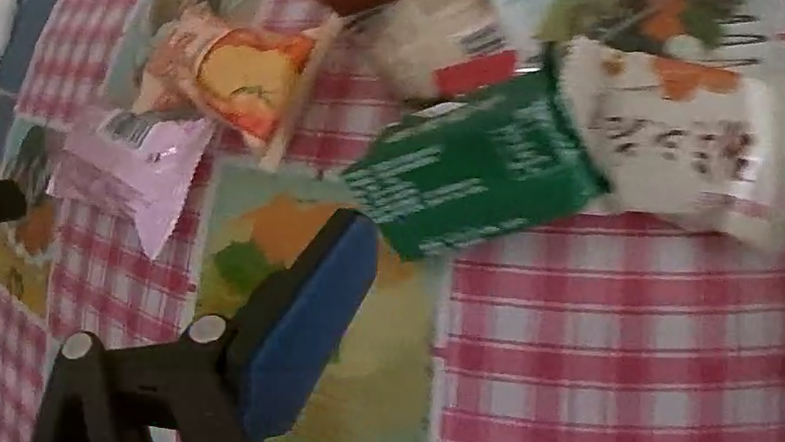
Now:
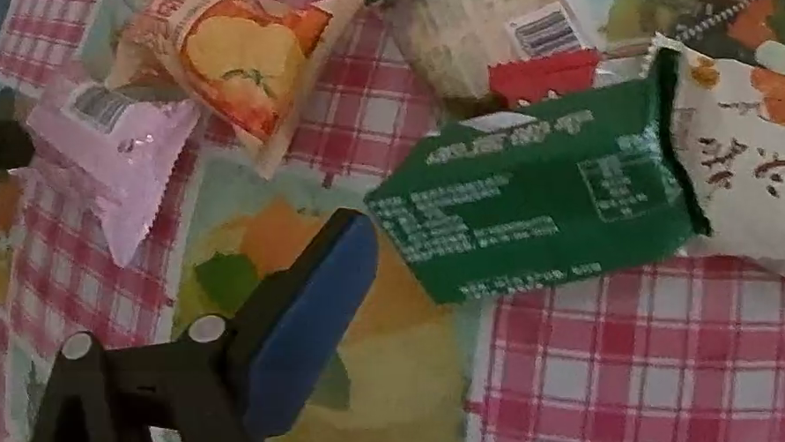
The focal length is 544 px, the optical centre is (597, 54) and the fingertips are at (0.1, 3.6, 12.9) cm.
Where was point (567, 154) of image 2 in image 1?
[482, 126]
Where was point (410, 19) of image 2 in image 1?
[377, 39]
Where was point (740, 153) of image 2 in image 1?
[641, 127]
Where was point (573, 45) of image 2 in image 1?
[500, 49]
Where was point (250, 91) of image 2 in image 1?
[254, 103]
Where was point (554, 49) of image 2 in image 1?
[486, 54]
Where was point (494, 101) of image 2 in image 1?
[441, 97]
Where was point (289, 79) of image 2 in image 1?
[285, 92]
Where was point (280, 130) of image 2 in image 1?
[279, 132]
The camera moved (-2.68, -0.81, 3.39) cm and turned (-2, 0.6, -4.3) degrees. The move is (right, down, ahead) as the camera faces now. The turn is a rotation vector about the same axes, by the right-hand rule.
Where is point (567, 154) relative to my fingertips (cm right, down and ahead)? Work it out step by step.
Same point in image 1: (482, 126)
Lens distortion: small
Without the rotation = (482, 126) rotated by (2, -0.6, 4.3) degrees = (472, 98)
Shift in x = 472 - 567 = -95 px
Pixels from centre = 472 - 597 = -125 px
Depth = (focal length · move right - pixels from centre · move ahead) / shift = (544 · (-2.68) - (-125) · 3.39) / (-95) = (-1457.92 - (-423.75)) / (-95) = -1034.17 / (-95) = 10.9 cm
Right of the camera = (x - centre x) · depth / focal length = (567 - 597) · 10.9 / 544 = -0.6 cm
Down from the camera = (y - centre y) · depth / focal length = (154 - 54) · 10.9 / 544 = 2.0 cm
Offset = (right, down, depth) - fingertips = (-0.6, 2.0, 10.9) - (0.1, 3.6, 12.9) = (-0.7, -1.6, -2.0) cm
Between the fingers? no
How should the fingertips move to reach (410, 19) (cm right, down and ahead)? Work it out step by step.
Same point in image 1: (377, 39)
Lens distortion: too large to triangulate
Depth by eye ≈ 15.5 cm
Right of the camera ≈ -5.6 cm
Down from the camera ≈ -1.0 cm
Offset = (right, down, depth) - fingertips = (-5.6, -1.0, 15.5) - (0.1, 3.6, 12.9) = (-5.7, -4.6, 2.6) cm
Between the fingers? no
